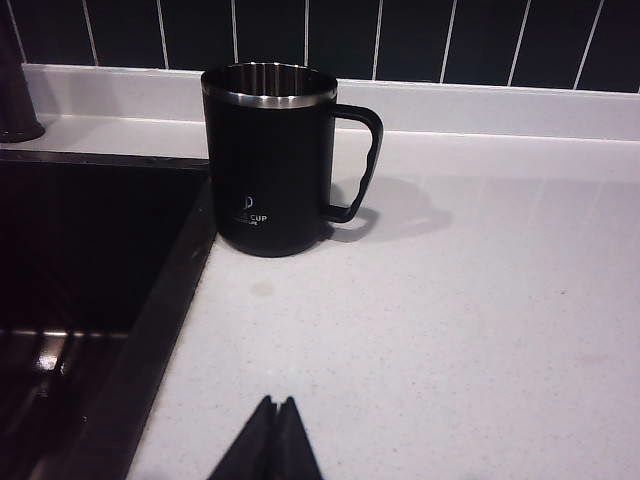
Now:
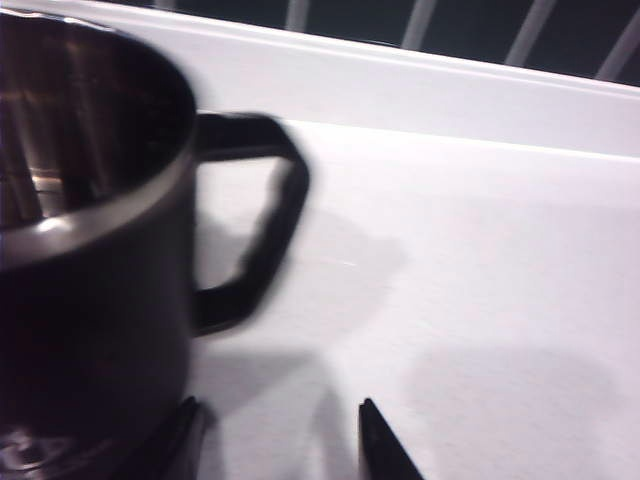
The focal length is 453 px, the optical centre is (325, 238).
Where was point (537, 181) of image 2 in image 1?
[539, 153]
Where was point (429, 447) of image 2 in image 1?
[448, 233]
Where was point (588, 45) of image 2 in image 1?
[561, 68]
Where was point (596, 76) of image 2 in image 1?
[574, 87]
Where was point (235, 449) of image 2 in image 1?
[356, 227]
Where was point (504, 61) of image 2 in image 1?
[507, 83]
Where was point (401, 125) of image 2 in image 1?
[445, 128]
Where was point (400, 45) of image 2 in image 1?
[438, 80]
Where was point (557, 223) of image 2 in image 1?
[547, 169]
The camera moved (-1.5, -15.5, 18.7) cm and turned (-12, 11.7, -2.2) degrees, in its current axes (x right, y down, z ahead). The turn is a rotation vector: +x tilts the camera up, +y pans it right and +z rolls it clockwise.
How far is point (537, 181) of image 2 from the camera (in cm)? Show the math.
Match in image 1: (539, 153)
Lens distortion: small
With the camera's turn undone = (539, 153) rotated by (12, -11.7, 2.2) degrees = (448, 66)
Disparity in y = 66 - 181 = -115 px
Pixels from centre = 66 - 238 = -172 px
Depth = (focal length · move down - pixels from centre · move ahead) / disparity = (453 · (-15.5) - (-172) · 18.7) / (-115) = (-7021.5 - (-3216.4)) / (-115) = -3805.1 / (-115) = 33.1 cm
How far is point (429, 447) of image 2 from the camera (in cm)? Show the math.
Match in image 1: (448, 233)
Lens distortion: small
With the camera's turn undone = (448, 233) rotated by (12, -11.7, 2.2) degrees = (356, 141)
Disparity in y = 141 - 447 = -306 px
Pixels from centre = 141 - 238 = -97 px
Depth = (focal length · move down - pixels from centre · move ahead) / disparity = (453 · (-15.5) - (-97) · 18.7) / (-306) = (-7021.5 - (-1813.9)) / (-306) = -5207.6 / (-306) = 17.0 cm
